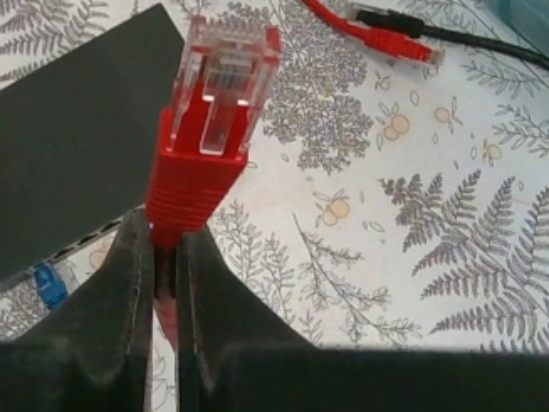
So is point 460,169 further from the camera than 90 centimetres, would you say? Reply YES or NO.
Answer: NO
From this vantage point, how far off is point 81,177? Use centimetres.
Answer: 34.7 centimetres
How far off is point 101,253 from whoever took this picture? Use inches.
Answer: 14.4 inches
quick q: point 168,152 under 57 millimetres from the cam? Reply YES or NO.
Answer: NO
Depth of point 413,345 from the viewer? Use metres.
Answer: 0.362 metres
